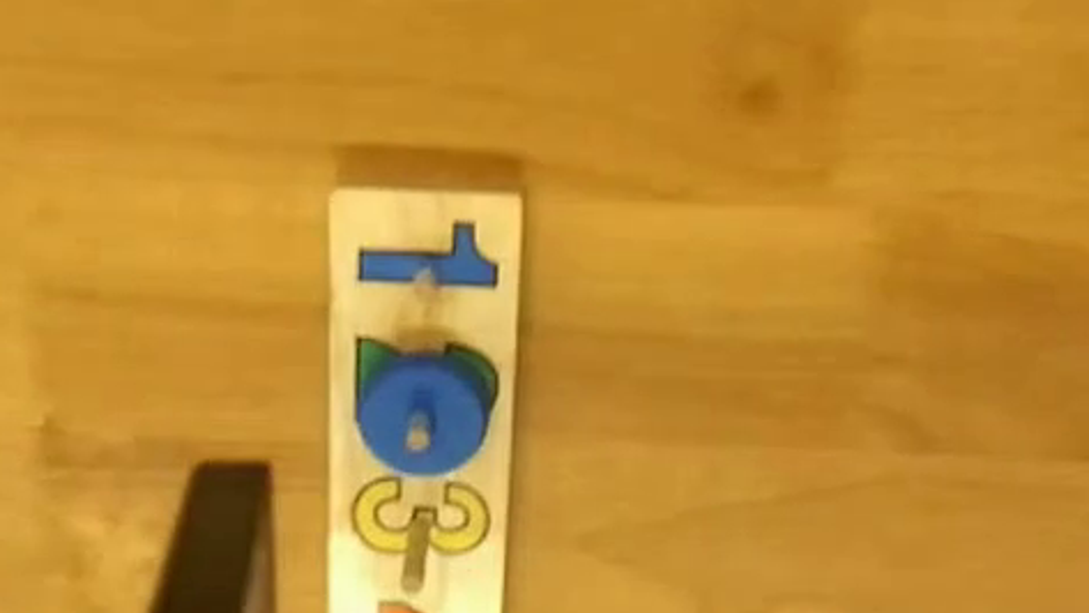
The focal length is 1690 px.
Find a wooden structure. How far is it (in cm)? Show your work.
Position in the image: (466, 579)
Endpoints: (329, 484), (509, 485)
Apparent size = √((509 - 329)² + (485 - 484)²) = 180 px
Real size ≈ 5.5 cm
Distance = focal length × real size / apparent size = 1690 × 5.5 / 180 = 51.6 cm
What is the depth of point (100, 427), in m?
0.515
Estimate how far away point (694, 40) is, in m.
0.454
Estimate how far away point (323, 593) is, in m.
0.536
